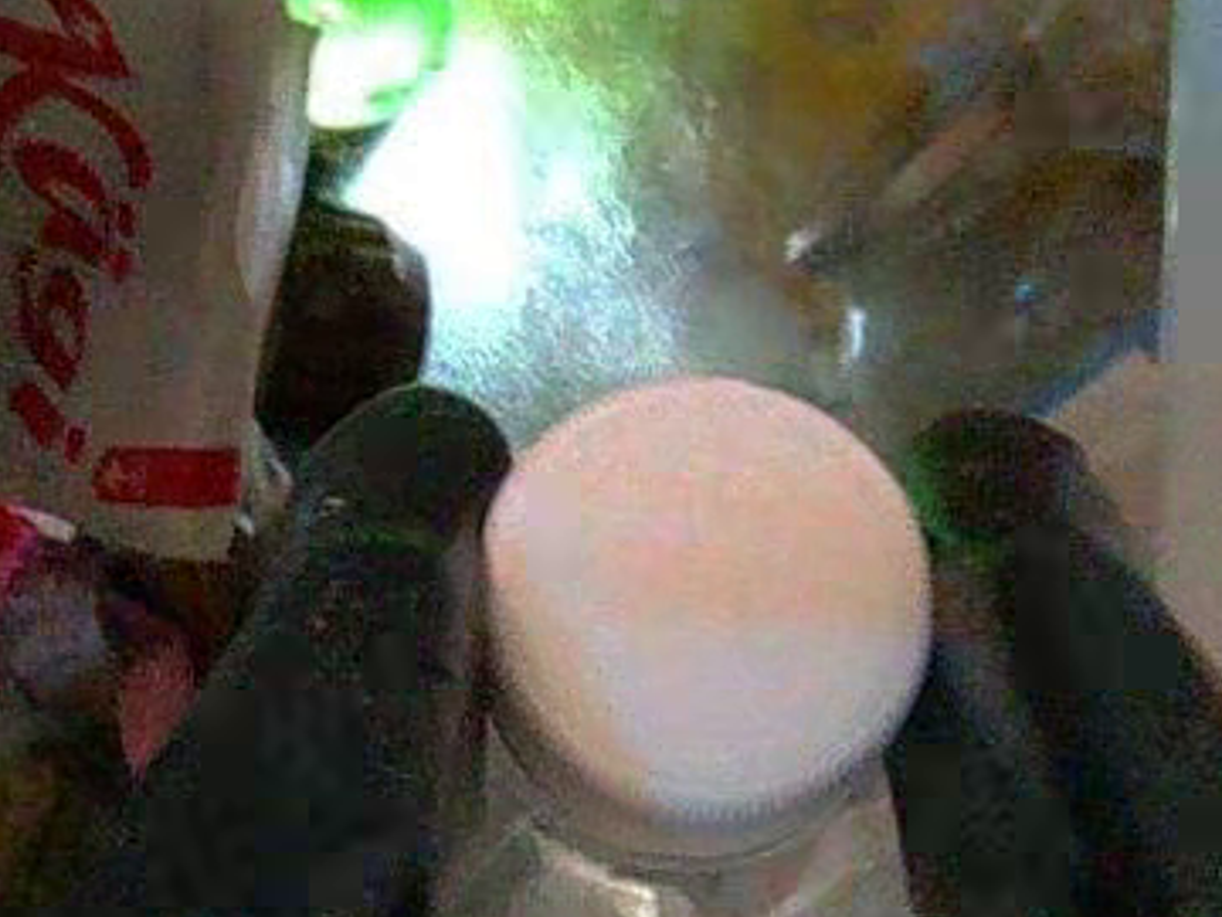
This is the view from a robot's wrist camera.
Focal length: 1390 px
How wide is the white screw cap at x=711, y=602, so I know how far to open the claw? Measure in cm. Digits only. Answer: 2.6
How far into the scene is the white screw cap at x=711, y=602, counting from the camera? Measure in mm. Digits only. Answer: 82
